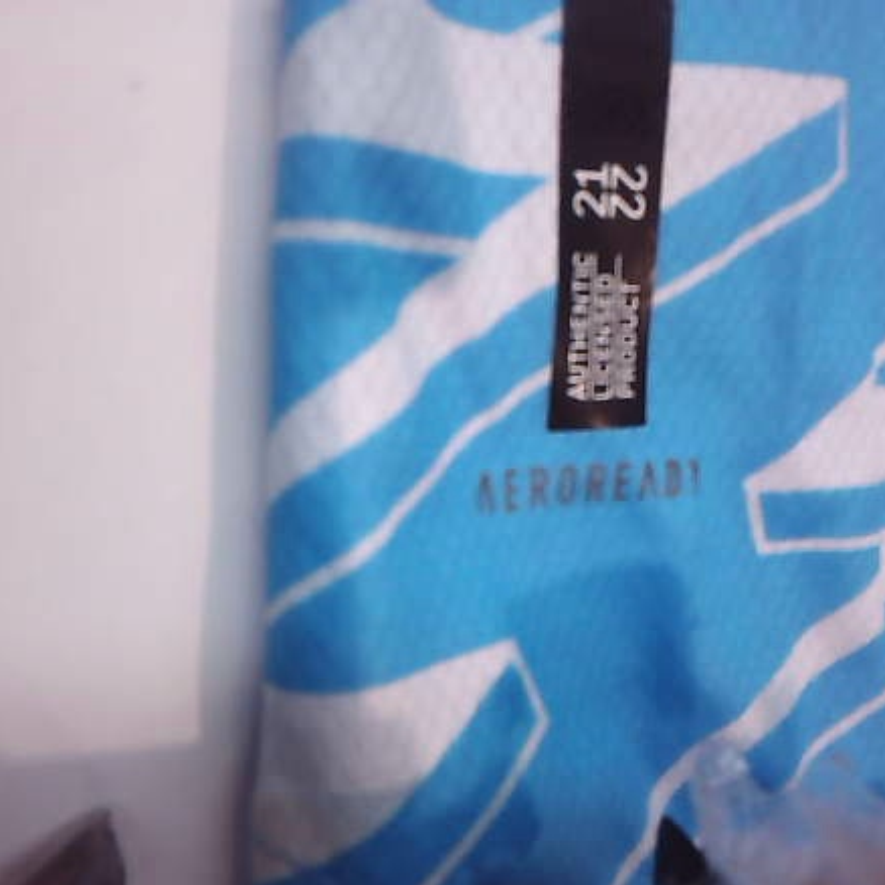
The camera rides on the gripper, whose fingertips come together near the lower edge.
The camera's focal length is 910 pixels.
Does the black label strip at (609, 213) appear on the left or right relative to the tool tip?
My answer: right.
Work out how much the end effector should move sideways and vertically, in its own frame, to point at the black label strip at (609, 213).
Go 27 mm to the right and 54 mm up.
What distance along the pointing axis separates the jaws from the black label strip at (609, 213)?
I'd say 51 mm.
